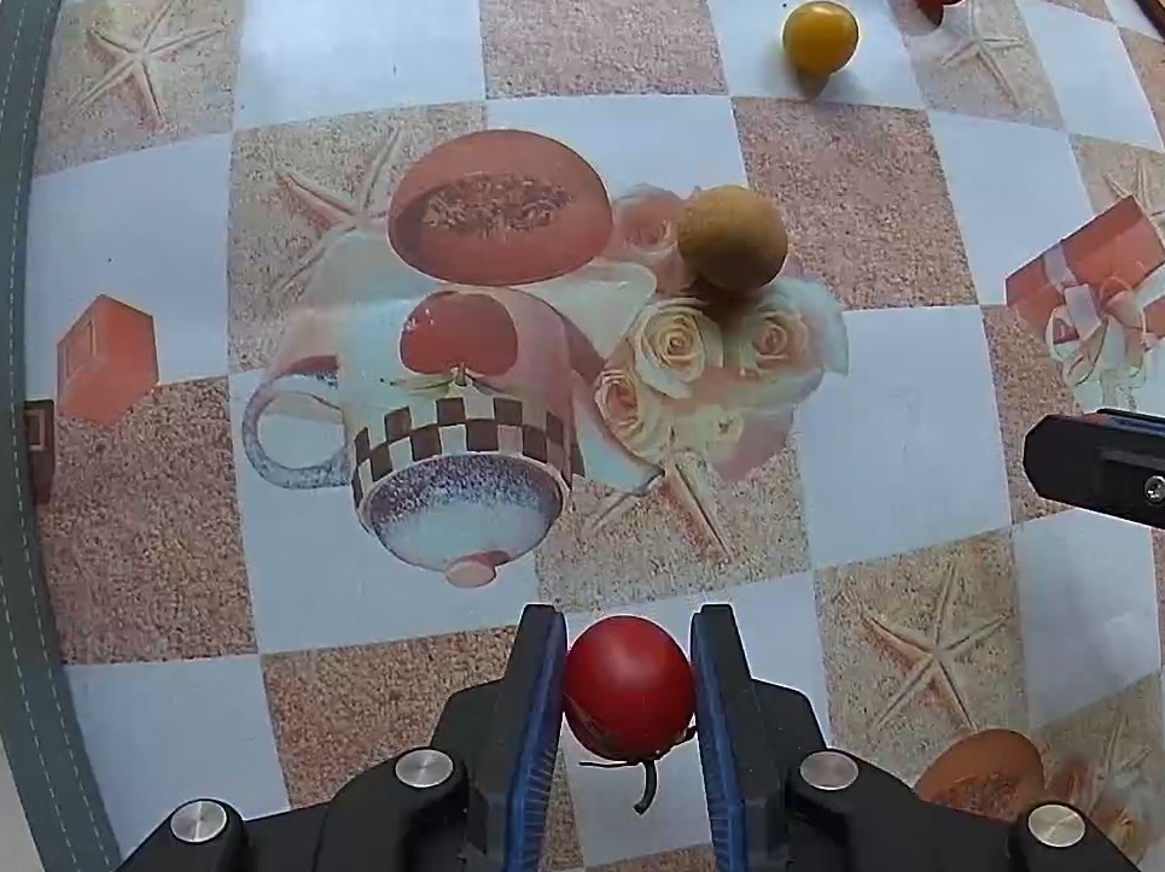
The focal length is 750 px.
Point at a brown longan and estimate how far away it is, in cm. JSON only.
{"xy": [732, 240], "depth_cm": 16.0}
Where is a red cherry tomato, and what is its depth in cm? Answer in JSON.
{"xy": [629, 683], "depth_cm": 10.9}
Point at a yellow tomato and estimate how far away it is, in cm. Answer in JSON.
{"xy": [819, 37], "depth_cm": 17.9}
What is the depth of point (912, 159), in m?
0.198
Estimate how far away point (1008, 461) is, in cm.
19.2
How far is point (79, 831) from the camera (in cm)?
11.5
